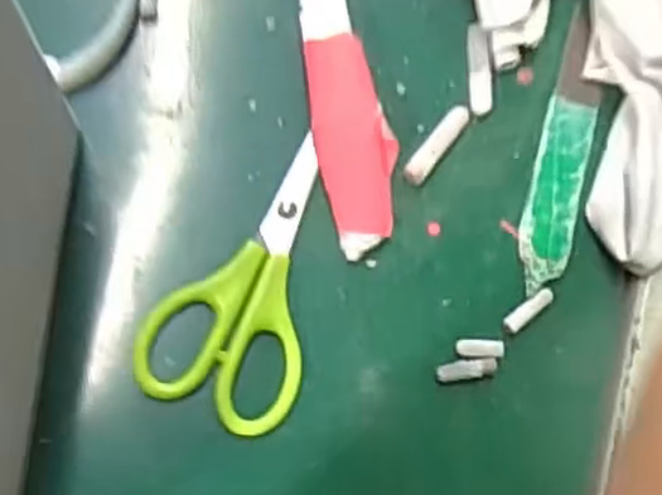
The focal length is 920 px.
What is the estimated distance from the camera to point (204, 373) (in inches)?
12.52

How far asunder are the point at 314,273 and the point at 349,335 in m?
0.03

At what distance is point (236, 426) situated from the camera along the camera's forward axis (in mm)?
318

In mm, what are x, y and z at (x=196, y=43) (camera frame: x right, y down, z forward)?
(-52, -78, 355)

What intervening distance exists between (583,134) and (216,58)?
14.4 cm

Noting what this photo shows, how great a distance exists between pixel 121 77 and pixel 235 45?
0.05 m

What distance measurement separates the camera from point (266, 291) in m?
0.33

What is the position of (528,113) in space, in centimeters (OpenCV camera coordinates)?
(7.6, -5.1, 35.9)

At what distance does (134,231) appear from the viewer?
1.107 feet

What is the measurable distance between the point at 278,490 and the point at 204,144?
0.13 m

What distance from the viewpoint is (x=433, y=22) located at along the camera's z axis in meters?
0.36

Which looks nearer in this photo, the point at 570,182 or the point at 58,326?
the point at 58,326

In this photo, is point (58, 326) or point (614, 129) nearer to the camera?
point (58, 326)

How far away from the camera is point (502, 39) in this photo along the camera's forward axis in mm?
350

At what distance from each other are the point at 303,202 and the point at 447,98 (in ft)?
0.23

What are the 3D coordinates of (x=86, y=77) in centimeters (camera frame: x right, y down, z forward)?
(-8.9, -6.2, 33.3)

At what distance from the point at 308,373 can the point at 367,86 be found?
0.349 feet

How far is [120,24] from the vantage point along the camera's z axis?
0.34 meters

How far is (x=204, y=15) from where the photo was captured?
13.98 inches

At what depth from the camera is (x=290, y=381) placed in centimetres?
32.5

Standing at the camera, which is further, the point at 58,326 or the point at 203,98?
the point at 203,98
